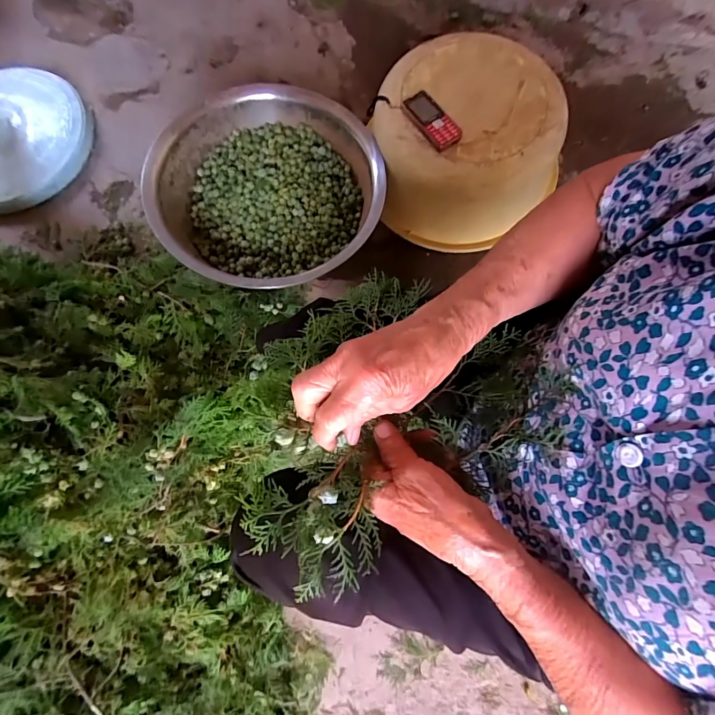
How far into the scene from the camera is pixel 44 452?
553 millimetres

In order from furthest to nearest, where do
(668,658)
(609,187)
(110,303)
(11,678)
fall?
(110,303), (11,678), (609,187), (668,658)

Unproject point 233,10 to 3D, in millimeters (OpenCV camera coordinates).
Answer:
(-341, -954, 1085)

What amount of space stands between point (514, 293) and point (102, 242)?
0.961 meters

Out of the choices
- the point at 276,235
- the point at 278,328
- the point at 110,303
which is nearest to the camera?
the point at 278,328

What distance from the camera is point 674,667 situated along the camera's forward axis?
0.681ft

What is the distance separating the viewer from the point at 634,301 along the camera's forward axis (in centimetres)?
24.7

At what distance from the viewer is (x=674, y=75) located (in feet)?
2.924

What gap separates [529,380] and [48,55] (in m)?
1.454

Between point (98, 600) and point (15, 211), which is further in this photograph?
point (15, 211)

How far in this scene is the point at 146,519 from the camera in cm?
60.4

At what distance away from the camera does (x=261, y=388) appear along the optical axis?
0.306m

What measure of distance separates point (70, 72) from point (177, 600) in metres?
1.290

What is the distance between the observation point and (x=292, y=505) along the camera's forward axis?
277 millimetres

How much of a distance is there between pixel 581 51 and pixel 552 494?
1.119 m

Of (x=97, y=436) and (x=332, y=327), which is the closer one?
(x=332, y=327)

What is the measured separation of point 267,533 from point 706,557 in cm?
24.2

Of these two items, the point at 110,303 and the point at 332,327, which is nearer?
the point at 332,327

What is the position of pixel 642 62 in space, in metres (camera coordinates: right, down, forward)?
(0.653, -0.676, 0.904)

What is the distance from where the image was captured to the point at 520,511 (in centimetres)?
30.4

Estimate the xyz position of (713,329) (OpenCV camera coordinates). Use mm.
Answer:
(185, -14, 205)

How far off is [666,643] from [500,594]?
0.083 meters

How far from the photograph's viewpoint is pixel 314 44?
1027mm
